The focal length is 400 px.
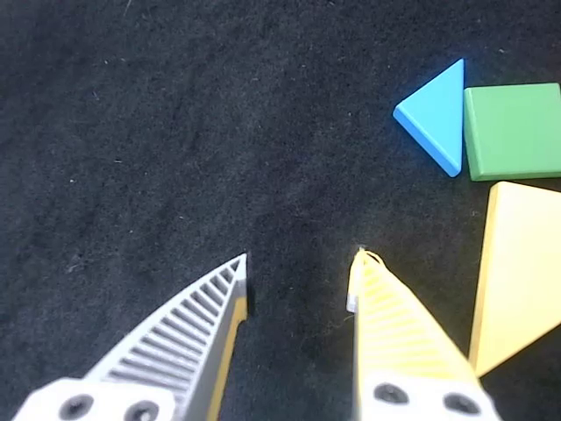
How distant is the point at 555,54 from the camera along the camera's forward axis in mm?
161

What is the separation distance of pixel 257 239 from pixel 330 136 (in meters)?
0.049

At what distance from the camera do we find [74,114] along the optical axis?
6.61 inches

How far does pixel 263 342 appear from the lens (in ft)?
0.465

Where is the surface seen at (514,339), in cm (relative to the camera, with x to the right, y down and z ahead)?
(7.9, 4.4, 13.1)

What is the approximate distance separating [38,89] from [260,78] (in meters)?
0.096

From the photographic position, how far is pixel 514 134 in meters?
0.144

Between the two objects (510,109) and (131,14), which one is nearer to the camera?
(510,109)

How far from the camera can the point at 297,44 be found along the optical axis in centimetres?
16.8

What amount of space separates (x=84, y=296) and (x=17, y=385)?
0.039 m

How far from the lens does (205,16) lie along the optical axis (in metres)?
0.173

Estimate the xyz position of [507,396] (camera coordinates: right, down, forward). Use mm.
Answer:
(79, 64, 133)

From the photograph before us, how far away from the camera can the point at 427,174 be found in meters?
0.151

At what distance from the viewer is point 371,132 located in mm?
156

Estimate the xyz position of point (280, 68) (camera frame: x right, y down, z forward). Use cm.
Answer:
(0.4, -5.7, 16.6)

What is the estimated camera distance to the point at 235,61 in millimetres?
168

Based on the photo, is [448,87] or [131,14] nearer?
[448,87]

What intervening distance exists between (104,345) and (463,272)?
132mm

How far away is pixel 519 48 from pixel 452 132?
0.053 m

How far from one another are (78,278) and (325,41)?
13.7cm
